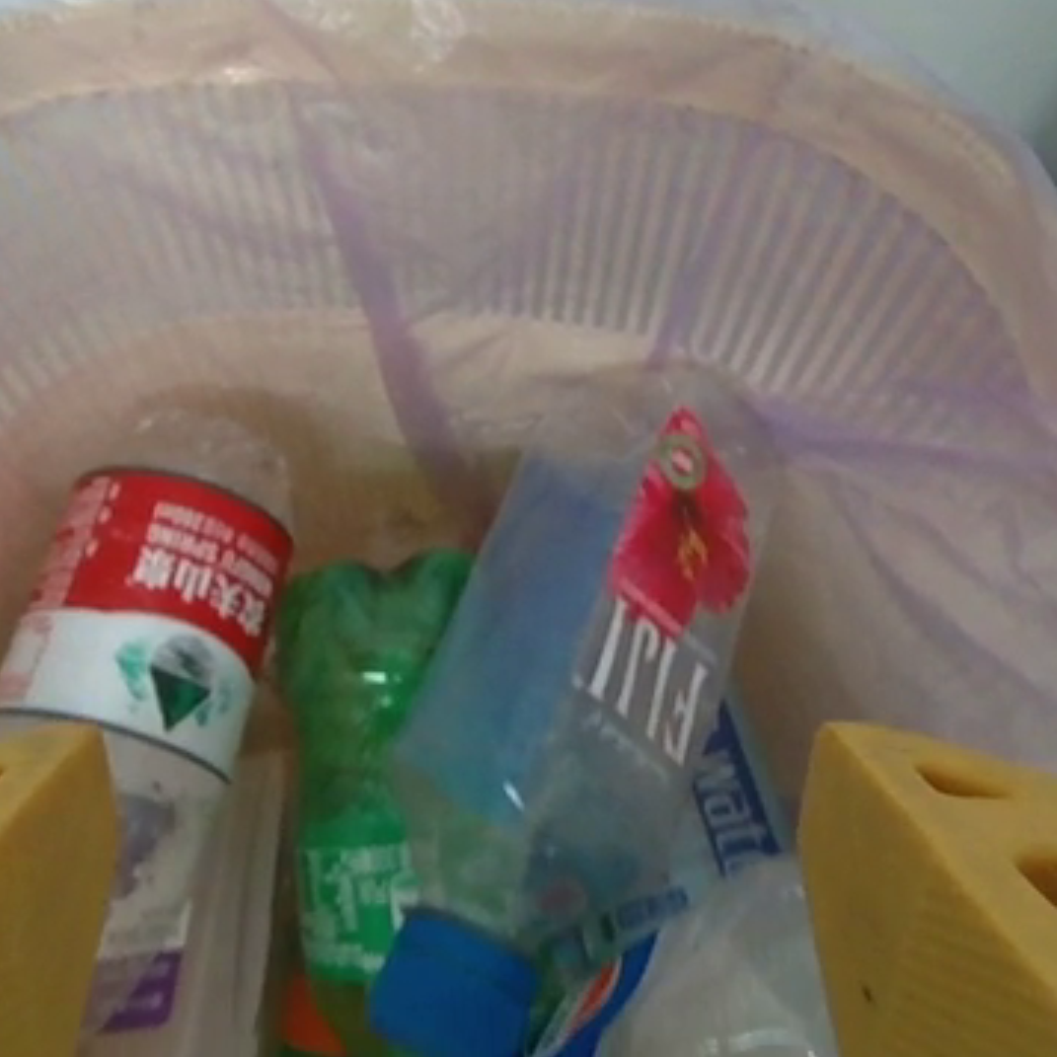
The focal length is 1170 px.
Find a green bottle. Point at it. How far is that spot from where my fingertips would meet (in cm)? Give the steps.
Where the fingertips would meet: at (460, 777), depth ≈ 9.4 cm
Green bottle: at (356, 632), depth ≈ 29.1 cm
Ahead = object depth - fingertip depth = 29.1 - 9.4 = 19.7 cm
Right of the fingertips ≈ -2.4 cm
Down from the fingertips ≈ 3.5 cm
Total distance = sqrt(ahead^2 + right^2 + down^2) = sqrt(19.7^2 + (-2.4)^2 + 3.5^2) = 20.2 cm
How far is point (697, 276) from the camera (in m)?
0.273
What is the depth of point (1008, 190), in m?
0.200
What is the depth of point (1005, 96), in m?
0.520
